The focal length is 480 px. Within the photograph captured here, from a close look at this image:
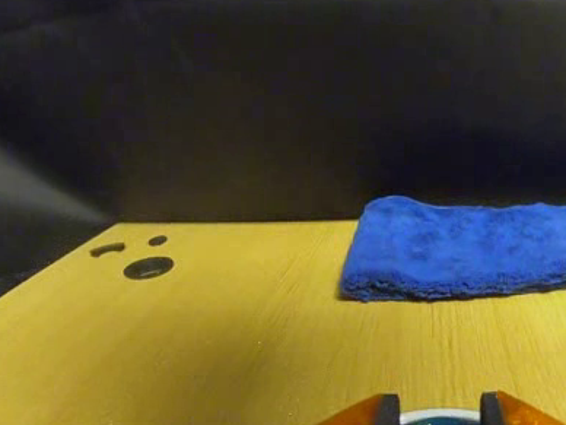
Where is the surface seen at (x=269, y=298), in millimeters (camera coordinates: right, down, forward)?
(-14, 82, 391)

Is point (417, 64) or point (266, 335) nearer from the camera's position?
point (266, 335)

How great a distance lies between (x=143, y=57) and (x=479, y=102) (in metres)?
0.34

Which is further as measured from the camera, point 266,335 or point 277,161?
point 277,161

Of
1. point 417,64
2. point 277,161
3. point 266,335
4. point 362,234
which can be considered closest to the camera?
point 266,335

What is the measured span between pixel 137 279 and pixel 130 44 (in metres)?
0.26

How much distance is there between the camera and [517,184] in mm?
432

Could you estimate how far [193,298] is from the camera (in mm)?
408

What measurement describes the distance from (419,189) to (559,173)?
0.15 m

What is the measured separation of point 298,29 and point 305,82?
0.187 feet

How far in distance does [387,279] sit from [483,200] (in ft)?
0.59

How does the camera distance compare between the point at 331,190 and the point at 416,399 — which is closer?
the point at 416,399

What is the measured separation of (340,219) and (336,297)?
0.523 ft

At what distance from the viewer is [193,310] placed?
0.39 meters

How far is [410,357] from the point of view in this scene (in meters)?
0.28

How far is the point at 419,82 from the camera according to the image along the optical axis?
1.297 ft

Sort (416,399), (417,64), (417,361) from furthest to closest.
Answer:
1. (417,64)
2. (417,361)
3. (416,399)

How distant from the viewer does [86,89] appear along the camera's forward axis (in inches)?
18.68

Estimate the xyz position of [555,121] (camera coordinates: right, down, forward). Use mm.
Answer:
(256, -99, 381)

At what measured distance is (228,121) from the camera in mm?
467

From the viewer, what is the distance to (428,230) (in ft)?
1.38

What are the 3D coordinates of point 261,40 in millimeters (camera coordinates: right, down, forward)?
(-27, -176, 405)

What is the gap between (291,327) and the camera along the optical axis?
34.3cm
